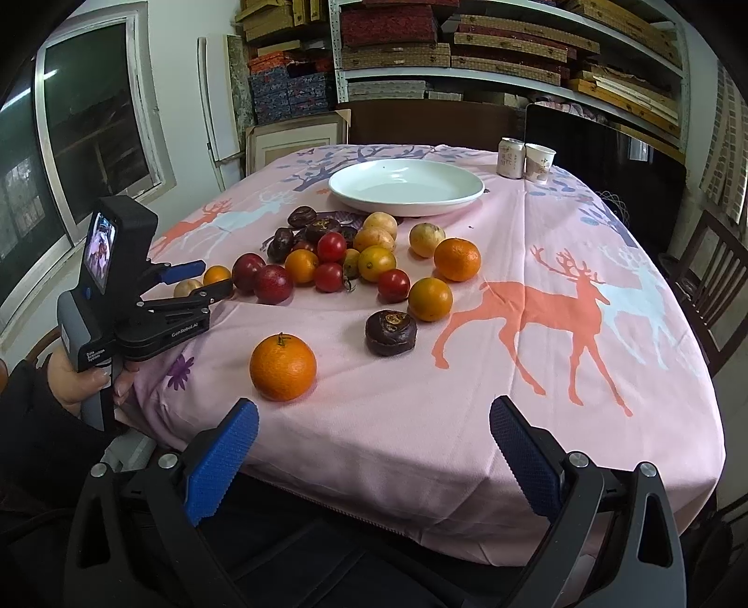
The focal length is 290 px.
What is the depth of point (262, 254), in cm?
35.2
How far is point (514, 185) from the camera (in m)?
0.50
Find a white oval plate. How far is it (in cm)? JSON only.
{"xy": [396, 186], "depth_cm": 48.0}
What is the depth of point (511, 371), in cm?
19.6
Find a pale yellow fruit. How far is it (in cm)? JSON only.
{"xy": [427, 235], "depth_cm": 29.6}
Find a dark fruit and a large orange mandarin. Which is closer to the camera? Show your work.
Dark fruit: at (391, 330), depth ≈ 21.1 cm
Large orange mandarin: at (281, 364), depth ≈ 16.8 cm
Compare the depths: 16.8 < 21.1
Closer to the camera: large orange mandarin
